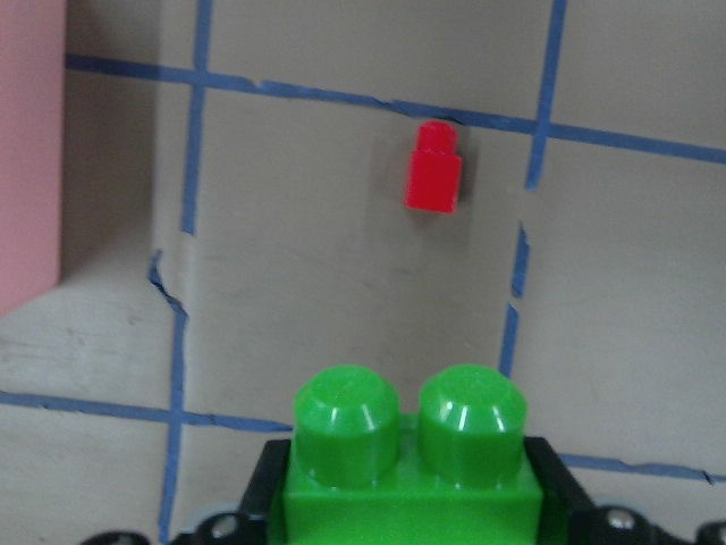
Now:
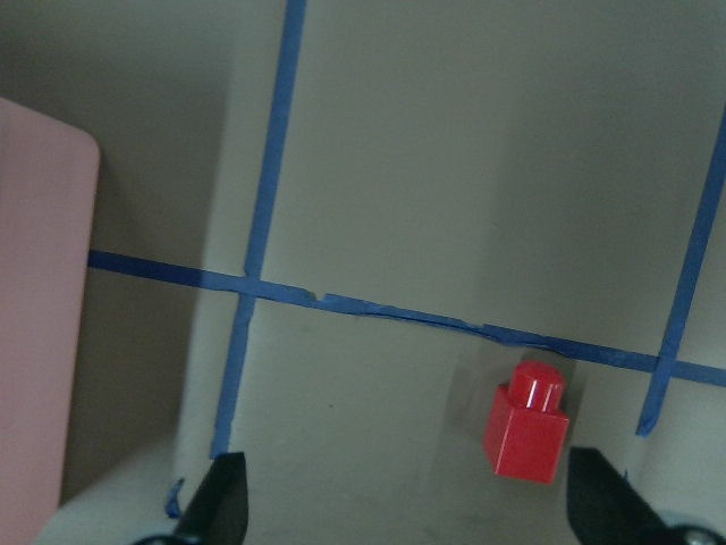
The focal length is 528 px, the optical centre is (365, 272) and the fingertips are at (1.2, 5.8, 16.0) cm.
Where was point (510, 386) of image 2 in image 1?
[415, 143]
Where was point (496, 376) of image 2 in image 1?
[407, 144]
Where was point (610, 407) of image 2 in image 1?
[502, 164]
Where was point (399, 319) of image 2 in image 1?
[324, 99]
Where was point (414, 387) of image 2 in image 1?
[342, 157]
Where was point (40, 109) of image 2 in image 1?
out of view
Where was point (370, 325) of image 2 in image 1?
[301, 105]
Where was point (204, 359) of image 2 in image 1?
[168, 143]
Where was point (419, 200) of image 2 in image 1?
out of view
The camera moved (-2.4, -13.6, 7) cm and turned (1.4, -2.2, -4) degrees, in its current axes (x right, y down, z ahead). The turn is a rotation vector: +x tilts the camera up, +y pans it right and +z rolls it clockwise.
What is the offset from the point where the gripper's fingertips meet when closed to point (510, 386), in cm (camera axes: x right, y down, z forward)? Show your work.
Same point in image 1: (415, 143)
Lens distortion: small
Without the rotation = (415, 143) rotated by (-1.4, 2.2, 4) degrees = (444, 161)
Disparity in y = 161 − 386 = -225 px
Pixels from centre = 161 − 272 = -111 px
Depth = (focal length × move down − pixels from centre × move ahead) / disparity = (528 × (-13.6) − (-111) × 7) / (-225) = (-7180.8 − (-777)) / (-225) = -6403.8 / (-225) = 28.5 cm
Right of the camera = (x − centre x) × depth / focal length = (510 − 365) × 28.5 / 528 = 7.8 cm
Down from the camera = (y − centre y) × depth / focal length = (386 − 272) × 28.5 / 528 = 6.2 cm
Offset = (right, down, depth) − fingertips = (7.8, 6.2, 28.5) − (1.2, 5.8, 16.0) = (6.6, 0.4, 12.5) cm
Between the fingers? no
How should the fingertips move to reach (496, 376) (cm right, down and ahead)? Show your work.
Same point in image 1: (407, 144)
Lens distortion: small
Without the rotation = (407, 144) rotated by (-1.4, 2.2, 4) degrees = (436, 161)
Disparity in y = 161 − 376 = -215 px
Pixels from centre = 161 − 272 = -111 px
Depth = (focal length × move down − pixels from centre × move ahead) / disparity = (528 × (-13.6) − (-111) × 7) / (-215) = (-7180.8 − (-777)) / (-215) = -6403.8 / (-215) = 29.8 cm
Right of the camera = (x − centre x) × depth / focal length = (496 − 365) × 29.8 / 528 = 7.4 cm
Down from the camera = (y − centre y) × depth / focal length = (376 − 272) × 29.8 / 528 = 5.9 cm
Offset = (right, down, depth) − fingertips = (7.4, 5.9, 29.8) − (1.2, 5.8, 16.0) = (6.2, 0.1, 13.8) cm
Between the fingers? no
